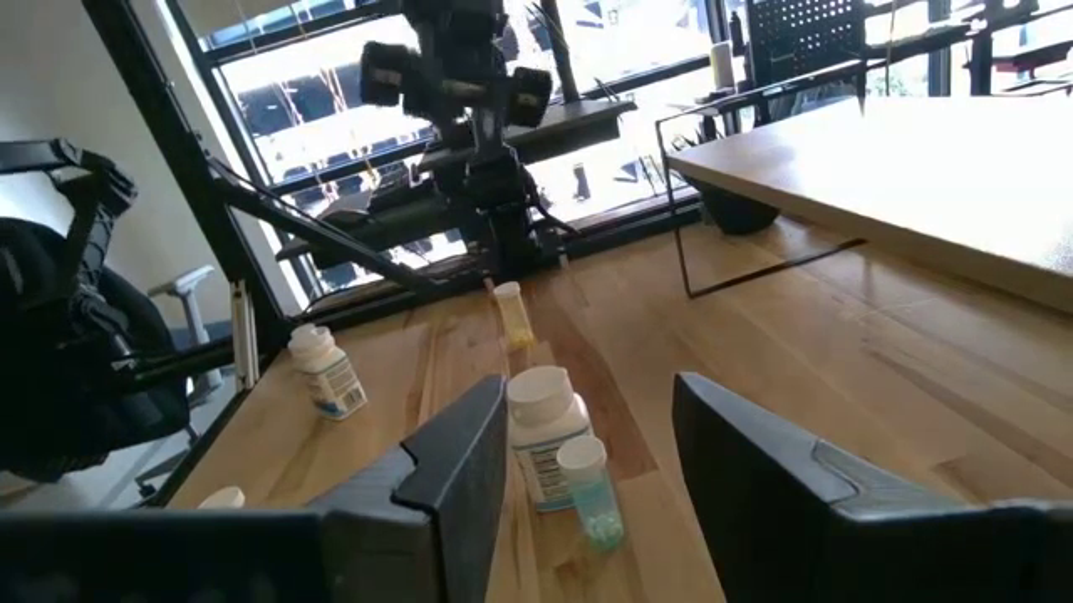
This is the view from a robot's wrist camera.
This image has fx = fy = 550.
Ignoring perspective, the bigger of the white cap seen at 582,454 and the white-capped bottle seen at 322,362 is the white-capped bottle.
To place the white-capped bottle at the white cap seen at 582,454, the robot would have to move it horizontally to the right in the image.
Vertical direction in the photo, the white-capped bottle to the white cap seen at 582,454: down.
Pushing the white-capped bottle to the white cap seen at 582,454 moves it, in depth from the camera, closer
